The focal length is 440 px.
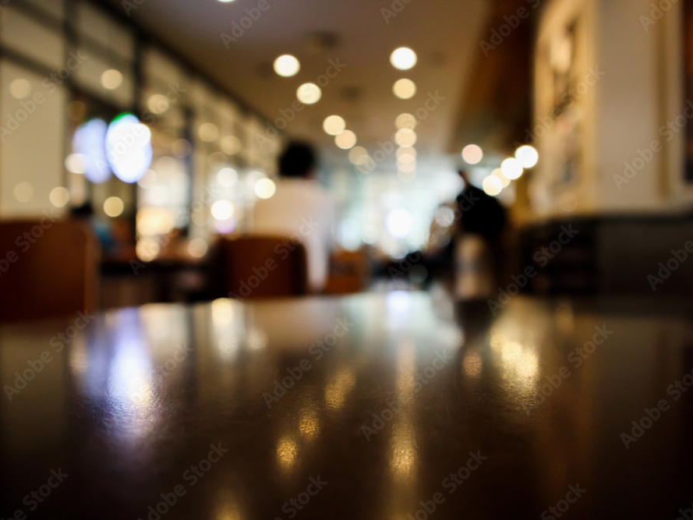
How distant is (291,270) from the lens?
1883 mm

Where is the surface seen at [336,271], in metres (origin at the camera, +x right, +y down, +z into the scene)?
(-0.09, 0.10, 3.86)

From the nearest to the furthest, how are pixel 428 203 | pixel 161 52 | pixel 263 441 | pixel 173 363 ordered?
1. pixel 263 441
2. pixel 173 363
3. pixel 161 52
4. pixel 428 203

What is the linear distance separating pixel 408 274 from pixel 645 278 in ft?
13.8

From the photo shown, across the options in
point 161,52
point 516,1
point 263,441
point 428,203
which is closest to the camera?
point 263,441

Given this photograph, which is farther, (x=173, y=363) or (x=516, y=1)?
(x=516, y=1)

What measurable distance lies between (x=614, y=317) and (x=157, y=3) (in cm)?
540

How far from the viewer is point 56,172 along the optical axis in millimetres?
4040

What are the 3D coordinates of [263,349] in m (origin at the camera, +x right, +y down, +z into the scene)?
(-0.10, 0.10, 0.50)

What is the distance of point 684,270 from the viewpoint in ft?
10.4

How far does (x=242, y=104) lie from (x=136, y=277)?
18.4ft

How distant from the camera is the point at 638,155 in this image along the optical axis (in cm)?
325

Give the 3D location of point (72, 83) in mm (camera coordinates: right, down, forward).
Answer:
(-2629, -1695, 4196)

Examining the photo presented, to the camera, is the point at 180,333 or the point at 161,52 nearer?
the point at 180,333

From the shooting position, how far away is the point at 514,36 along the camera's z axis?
5.03m

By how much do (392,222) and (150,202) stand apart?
33.4 ft

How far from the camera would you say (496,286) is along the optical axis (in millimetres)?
4958

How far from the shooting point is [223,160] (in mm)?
7385

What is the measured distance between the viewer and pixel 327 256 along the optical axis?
3.01m

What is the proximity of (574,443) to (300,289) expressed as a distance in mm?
1696

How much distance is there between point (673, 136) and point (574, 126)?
0.71m

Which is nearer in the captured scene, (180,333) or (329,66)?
(180,333)

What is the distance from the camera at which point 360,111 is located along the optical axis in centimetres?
837
